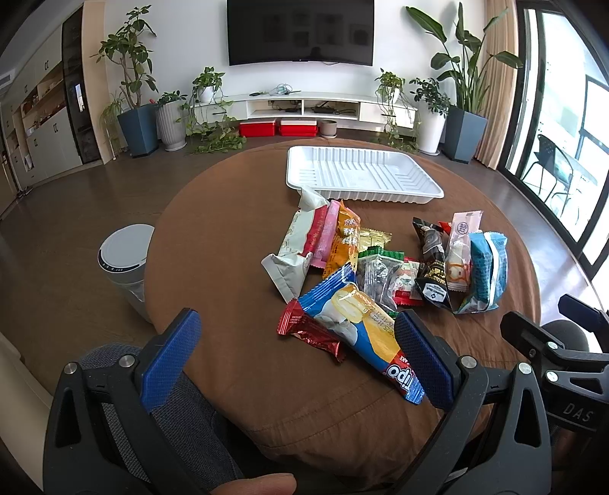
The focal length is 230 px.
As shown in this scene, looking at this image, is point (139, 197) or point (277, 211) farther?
point (139, 197)

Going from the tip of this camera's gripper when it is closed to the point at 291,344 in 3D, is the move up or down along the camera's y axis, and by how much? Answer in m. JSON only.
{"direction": "down", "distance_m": 0.045}

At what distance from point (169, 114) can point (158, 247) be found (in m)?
1.912

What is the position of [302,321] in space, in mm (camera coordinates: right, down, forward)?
(4, 61, 179)

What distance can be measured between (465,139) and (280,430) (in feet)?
8.069

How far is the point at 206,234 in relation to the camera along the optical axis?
303 mm

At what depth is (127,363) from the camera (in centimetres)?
5.7

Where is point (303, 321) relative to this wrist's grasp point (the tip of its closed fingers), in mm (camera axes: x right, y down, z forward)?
(4, 26, 48)

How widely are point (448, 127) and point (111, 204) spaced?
2904 millimetres

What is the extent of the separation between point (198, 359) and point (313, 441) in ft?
0.358

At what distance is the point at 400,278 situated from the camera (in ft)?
0.687

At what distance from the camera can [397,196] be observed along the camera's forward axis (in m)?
0.336

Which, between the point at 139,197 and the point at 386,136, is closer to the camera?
the point at 139,197

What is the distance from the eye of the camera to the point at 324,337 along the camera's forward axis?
17.2 cm

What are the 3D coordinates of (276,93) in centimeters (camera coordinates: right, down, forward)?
(-18.0, -126.9, 170.7)

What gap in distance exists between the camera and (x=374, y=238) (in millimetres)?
243

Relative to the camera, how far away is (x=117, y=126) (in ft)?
5.481

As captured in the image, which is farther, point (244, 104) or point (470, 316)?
point (244, 104)

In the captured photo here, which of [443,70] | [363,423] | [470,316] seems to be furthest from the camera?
[443,70]

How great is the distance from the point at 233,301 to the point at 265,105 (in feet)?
6.963

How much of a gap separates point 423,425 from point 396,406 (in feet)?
0.099

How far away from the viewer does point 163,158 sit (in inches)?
67.27

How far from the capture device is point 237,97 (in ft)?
5.538

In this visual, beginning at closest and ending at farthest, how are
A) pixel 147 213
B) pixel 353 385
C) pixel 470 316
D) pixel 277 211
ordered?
pixel 353 385
pixel 470 316
pixel 277 211
pixel 147 213

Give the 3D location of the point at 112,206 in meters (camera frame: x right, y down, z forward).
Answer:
(-1.278, -0.262, 1.244)

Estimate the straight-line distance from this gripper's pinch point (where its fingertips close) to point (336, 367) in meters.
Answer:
0.072

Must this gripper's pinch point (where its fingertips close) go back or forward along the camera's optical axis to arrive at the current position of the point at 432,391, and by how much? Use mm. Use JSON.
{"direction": "back", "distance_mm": 69}
